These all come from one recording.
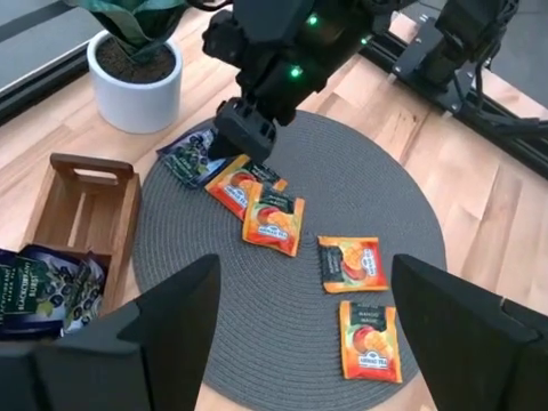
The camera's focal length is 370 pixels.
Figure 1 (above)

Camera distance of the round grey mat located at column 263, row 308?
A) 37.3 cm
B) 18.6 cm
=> A) 37.3 cm
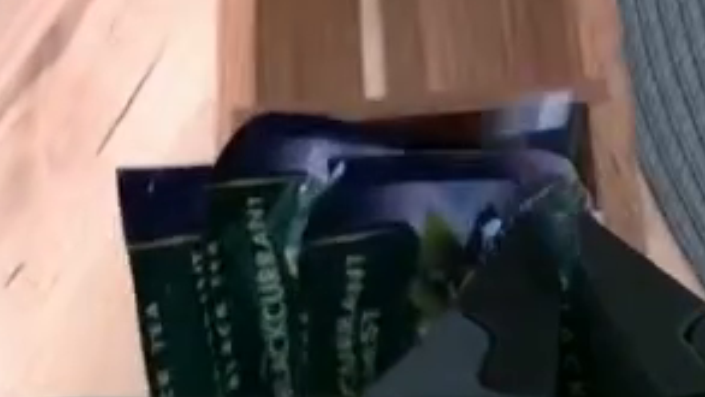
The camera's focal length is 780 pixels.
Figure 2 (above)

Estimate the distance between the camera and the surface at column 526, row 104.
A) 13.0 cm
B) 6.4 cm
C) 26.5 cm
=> A) 13.0 cm
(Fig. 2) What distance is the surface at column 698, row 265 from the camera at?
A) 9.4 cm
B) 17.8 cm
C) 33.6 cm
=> B) 17.8 cm
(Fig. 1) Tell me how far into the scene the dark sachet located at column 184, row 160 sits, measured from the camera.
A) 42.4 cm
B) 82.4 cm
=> A) 42.4 cm
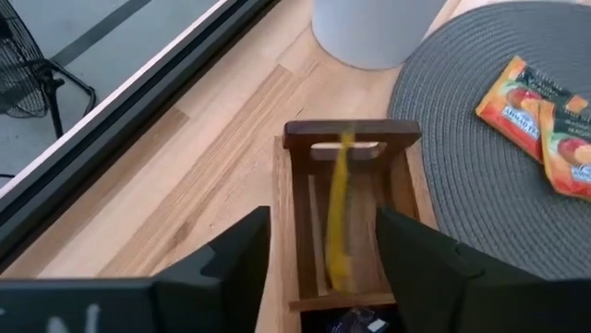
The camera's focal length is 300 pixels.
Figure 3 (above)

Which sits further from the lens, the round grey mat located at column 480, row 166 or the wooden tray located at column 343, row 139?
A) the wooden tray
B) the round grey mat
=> B) the round grey mat
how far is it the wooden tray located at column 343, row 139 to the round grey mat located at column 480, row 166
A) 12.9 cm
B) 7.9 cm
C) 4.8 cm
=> A) 12.9 cm
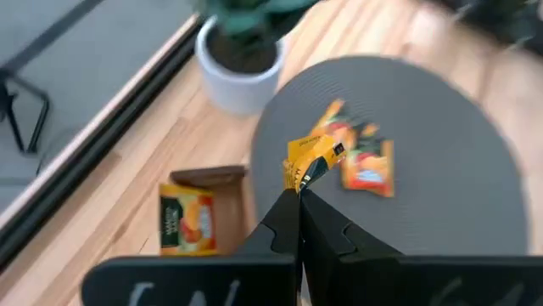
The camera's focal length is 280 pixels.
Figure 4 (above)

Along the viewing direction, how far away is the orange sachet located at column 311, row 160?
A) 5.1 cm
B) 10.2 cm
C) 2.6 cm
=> B) 10.2 cm
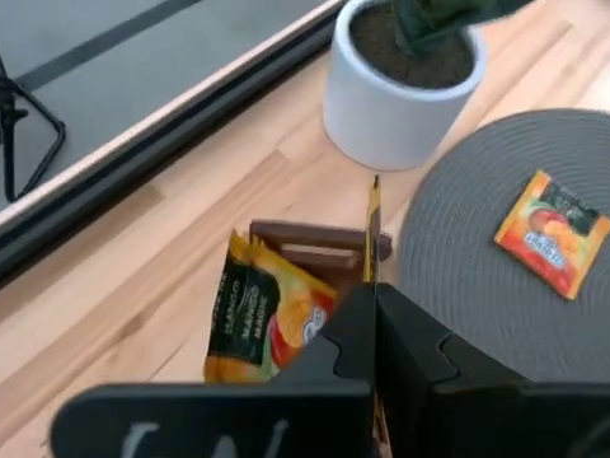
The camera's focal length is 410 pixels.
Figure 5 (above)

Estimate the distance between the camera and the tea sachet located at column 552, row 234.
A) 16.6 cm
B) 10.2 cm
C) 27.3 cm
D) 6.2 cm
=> C) 27.3 cm
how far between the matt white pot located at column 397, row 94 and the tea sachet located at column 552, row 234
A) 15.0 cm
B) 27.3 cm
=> A) 15.0 cm
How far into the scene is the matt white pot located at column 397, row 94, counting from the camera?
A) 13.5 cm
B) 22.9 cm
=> B) 22.9 cm
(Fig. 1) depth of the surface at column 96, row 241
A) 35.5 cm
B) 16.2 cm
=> A) 35.5 cm
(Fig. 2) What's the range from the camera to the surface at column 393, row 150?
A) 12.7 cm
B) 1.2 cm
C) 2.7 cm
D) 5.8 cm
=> A) 12.7 cm
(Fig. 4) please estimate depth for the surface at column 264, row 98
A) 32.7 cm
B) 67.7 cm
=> A) 32.7 cm
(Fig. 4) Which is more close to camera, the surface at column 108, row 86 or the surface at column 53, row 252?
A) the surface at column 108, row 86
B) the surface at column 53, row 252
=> B) the surface at column 53, row 252
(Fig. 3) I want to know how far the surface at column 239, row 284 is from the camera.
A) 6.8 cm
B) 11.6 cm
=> A) 6.8 cm
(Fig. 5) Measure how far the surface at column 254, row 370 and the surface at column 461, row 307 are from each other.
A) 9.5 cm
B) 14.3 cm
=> B) 14.3 cm
